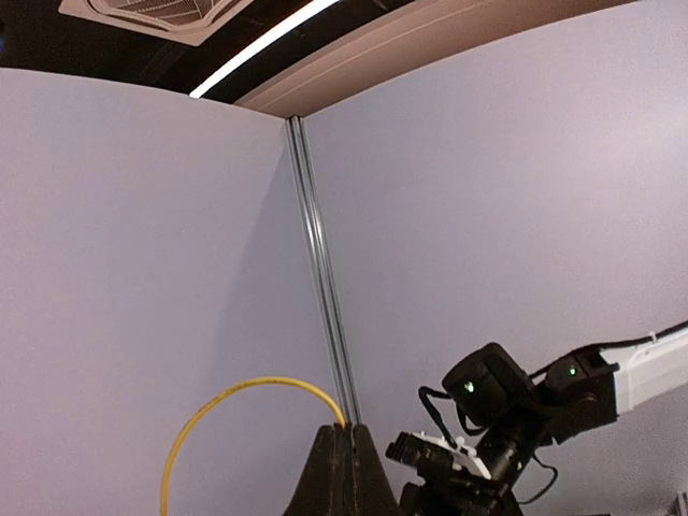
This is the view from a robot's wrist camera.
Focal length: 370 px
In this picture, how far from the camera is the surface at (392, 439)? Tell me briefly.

The estimated depth of the surface at (392, 439) from the camera is 76.2 cm.

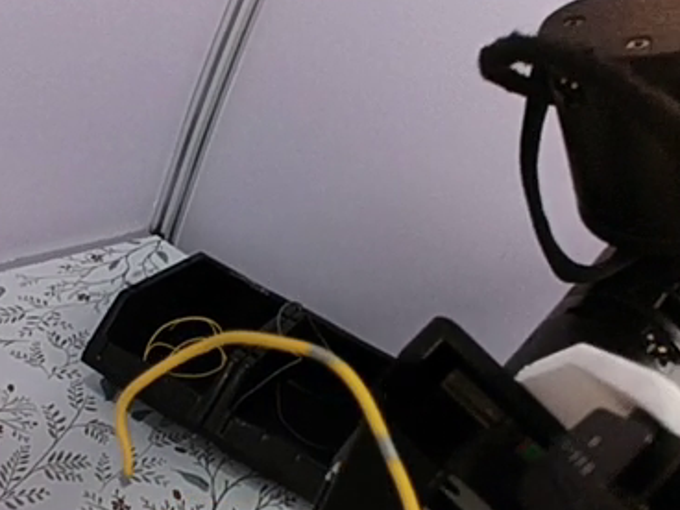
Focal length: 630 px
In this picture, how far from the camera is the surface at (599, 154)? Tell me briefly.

The estimated depth of the surface at (599, 154) from the camera is 15.0 cm.

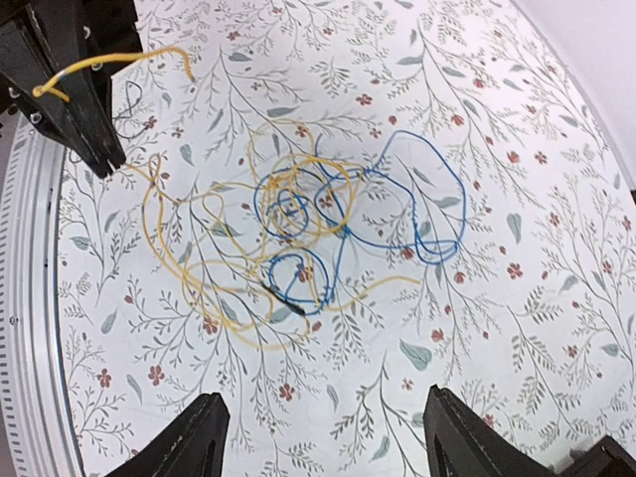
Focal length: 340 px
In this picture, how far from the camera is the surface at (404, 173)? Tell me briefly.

The estimated depth of the surface at (404, 173) from the camera is 31.9 cm.

